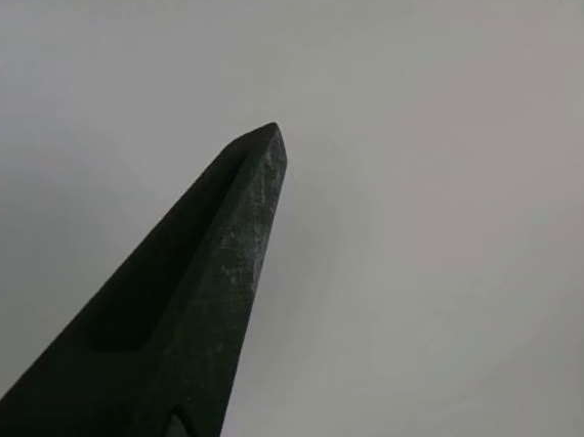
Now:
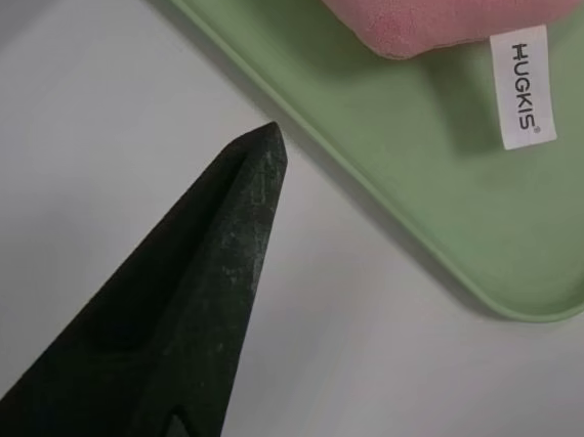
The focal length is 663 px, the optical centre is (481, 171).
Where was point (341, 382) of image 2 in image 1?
[554, 158]
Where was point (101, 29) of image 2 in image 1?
out of view
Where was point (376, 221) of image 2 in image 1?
out of view
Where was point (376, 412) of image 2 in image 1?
[572, 190]
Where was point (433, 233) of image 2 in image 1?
out of view
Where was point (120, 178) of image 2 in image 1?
out of view
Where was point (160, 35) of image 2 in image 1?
out of view
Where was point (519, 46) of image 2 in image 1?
out of view
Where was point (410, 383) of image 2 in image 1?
out of view
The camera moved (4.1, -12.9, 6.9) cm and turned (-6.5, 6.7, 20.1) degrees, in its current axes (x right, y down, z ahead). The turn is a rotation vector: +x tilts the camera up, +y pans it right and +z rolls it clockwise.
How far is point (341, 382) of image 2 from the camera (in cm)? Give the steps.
In image 1: (554, 158)
Lens distortion: small
Without the rotation = (554, 158) rotated by (6.5, -6.7, -20.1) degrees = (456, 73)
Parallax in y = 73 - 382 = -309 px
Pixels from centre = 73 - 171 = -98 px
Depth = (focal length * move down - pixels from centre * move ahead) / parallax = (663 * (-12.9) - (-98) * 6.9) / (-309) = (-8552.7 - (-676.2)) / (-309) = -7876.5 / (-309) = 25.5 cm
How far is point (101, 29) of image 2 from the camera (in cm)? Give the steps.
In image 1: out of view, so can't triangulate
Estimated depth: about 25.0 cm
